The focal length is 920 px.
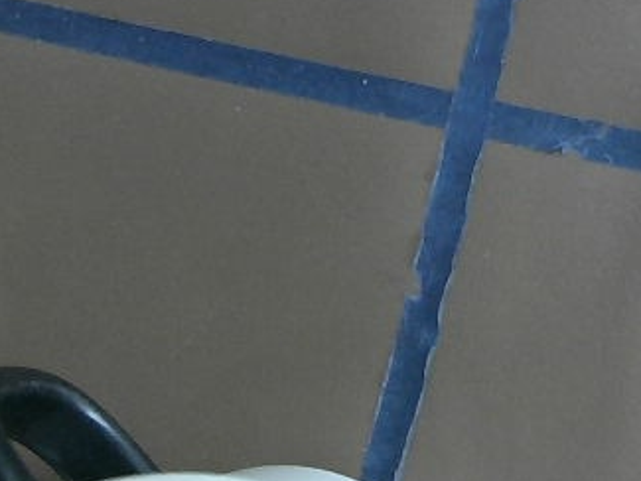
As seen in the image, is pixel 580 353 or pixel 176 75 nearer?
pixel 580 353

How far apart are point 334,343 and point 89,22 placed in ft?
0.345

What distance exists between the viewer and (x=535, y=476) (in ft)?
0.686

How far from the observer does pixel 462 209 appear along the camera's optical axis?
0.727 ft

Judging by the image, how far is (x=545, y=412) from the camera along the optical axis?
0.211 meters

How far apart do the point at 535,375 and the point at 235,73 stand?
0.106 meters

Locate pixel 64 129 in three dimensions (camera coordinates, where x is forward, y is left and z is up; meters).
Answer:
(0.241, 0.065, 0.028)

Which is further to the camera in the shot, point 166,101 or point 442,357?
point 166,101

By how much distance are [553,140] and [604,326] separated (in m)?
0.047

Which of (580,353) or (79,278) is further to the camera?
(79,278)

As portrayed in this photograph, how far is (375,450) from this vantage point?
21.6cm

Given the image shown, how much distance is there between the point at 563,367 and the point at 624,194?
45 mm

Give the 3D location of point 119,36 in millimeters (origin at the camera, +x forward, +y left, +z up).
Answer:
(243, 51, 53)

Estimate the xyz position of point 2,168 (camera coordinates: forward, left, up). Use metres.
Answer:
(0.242, 0.080, 0.018)

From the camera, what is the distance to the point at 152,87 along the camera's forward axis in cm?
23.9

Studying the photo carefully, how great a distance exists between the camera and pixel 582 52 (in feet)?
0.732

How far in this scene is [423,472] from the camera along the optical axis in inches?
8.40

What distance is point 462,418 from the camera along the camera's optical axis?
214 millimetres

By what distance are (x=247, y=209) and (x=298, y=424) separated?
5.4 cm

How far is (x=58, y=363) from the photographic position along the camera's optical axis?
0.760 feet

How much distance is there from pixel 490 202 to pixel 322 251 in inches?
1.68
